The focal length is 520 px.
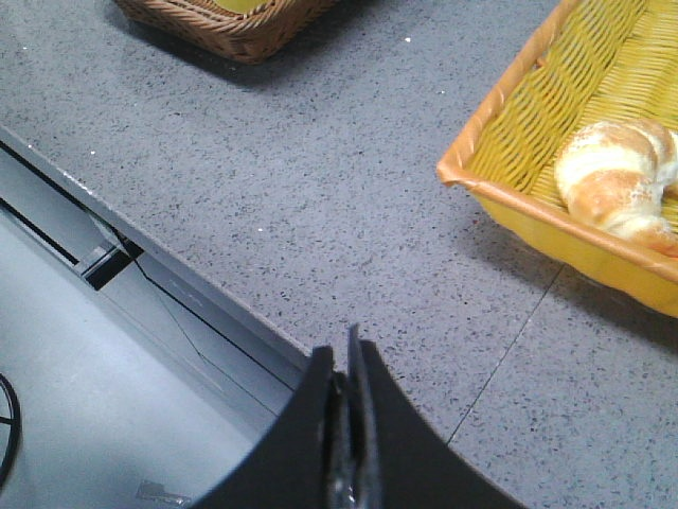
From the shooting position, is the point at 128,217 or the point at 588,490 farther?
the point at 128,217

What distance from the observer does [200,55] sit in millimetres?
483

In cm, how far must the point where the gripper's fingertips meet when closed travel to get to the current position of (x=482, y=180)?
17.8

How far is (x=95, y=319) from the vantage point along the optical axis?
1262mm

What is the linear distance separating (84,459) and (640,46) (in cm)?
116.9

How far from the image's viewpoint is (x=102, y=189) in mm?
393

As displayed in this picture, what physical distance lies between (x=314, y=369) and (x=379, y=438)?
0.085 feet

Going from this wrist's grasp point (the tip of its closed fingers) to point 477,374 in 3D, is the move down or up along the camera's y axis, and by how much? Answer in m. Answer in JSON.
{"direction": "down", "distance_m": 0.042}

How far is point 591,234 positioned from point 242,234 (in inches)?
8.53

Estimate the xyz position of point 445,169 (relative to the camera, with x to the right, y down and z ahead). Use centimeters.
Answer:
(5.8, -3.8, 27.5)

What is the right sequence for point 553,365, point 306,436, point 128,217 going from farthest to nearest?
point 128,217 → point 553,365 → point 306,436

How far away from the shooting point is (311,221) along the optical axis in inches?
14.30

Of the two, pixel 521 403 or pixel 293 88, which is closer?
pixel 521 403

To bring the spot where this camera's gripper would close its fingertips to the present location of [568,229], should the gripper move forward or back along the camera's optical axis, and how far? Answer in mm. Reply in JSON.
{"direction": "forward", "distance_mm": 136}

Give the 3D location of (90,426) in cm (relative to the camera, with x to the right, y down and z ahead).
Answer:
(-51.9, 39.0, 111.5)

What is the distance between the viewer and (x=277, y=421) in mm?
83

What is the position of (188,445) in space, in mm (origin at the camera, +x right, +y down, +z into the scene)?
(-303, 418, 1080)

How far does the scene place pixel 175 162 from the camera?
15.93 inches

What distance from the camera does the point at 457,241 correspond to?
0.346 meters

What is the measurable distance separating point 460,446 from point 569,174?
0.168 m

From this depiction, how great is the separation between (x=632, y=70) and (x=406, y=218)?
235mm

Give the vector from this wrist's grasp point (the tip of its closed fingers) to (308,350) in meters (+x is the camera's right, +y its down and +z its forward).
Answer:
(-0.019, 0.032, 0.190)

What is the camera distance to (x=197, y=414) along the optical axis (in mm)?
1117

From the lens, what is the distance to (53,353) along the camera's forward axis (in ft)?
3.996

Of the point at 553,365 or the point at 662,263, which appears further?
the point at 553,365

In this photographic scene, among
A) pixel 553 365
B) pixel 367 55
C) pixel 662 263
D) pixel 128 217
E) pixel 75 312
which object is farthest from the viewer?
pixel 75 312

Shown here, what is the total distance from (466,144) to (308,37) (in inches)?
10.24
